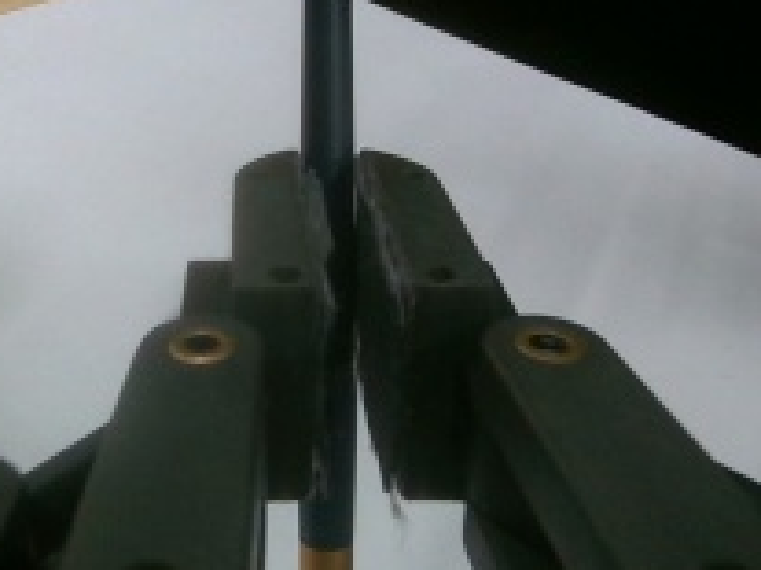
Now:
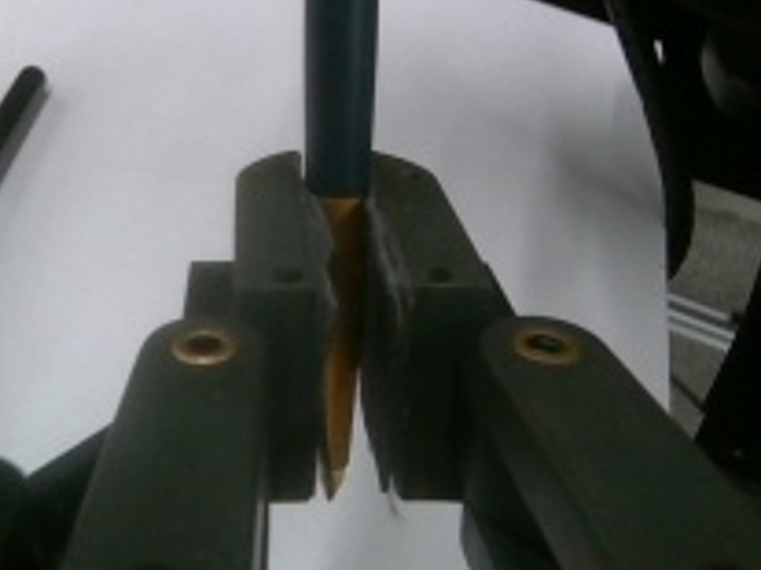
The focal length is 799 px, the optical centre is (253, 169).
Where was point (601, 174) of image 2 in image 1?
out of view
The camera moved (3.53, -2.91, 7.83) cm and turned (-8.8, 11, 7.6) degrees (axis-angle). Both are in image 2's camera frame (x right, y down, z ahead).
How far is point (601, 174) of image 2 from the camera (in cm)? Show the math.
Match in image 1: out of view, so can't triangulate
Estimated depth ≈ 36.1 cm
